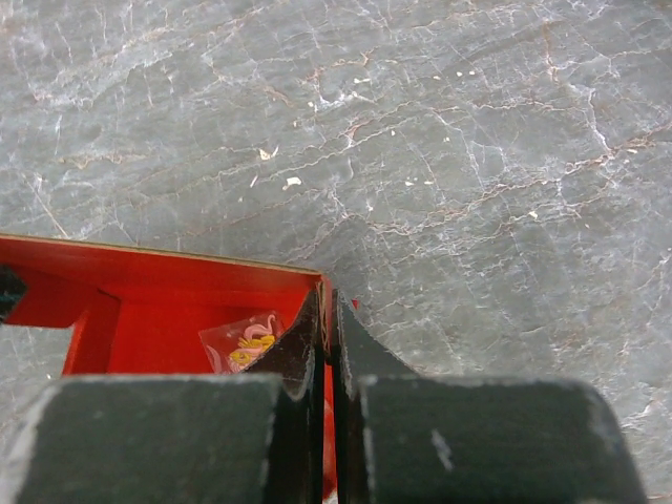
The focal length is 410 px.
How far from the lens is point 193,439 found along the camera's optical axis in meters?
0.032

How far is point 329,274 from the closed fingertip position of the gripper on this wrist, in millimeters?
66

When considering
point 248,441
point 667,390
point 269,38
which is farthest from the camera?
point 269,38

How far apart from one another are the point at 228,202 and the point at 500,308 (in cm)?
15.6

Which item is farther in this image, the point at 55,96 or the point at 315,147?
the point at 55,96

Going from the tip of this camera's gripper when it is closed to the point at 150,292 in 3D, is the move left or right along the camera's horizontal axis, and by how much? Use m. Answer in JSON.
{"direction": "left", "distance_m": 0.085}

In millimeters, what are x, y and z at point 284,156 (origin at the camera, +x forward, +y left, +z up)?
(238, 29, 55)

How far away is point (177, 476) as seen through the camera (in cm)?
3.0

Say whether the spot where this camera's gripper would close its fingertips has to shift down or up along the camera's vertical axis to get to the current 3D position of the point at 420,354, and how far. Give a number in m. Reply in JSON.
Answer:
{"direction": "down", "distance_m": 0.031}

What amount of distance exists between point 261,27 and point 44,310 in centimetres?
21.3

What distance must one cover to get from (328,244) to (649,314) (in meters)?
0.159

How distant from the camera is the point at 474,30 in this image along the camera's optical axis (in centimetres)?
24.9

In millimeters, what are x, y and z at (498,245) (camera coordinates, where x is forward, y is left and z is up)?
(210, -84, 4)

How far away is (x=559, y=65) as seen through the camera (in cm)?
23.6

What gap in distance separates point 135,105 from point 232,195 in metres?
0.096

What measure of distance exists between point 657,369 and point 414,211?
0.134 m

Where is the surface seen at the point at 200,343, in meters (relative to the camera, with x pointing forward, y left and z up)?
(0.197, 0.065, -0.044)

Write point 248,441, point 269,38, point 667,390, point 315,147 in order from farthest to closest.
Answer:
point 269,38
point 315,147
point 667,390
point 248,441

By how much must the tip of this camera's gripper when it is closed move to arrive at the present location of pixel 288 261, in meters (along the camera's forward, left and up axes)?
(0.070, 0.022, 0.013)

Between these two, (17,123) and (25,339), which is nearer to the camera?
(25,339)

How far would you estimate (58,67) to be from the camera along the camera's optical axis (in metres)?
0.277

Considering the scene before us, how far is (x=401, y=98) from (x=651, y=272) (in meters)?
0.159

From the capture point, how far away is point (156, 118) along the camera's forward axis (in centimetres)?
25.6

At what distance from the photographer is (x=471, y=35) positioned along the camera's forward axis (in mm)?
249

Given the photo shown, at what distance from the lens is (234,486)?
0.037m

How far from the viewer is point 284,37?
10.36 inches

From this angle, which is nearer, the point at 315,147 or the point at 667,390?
the point at 667,390
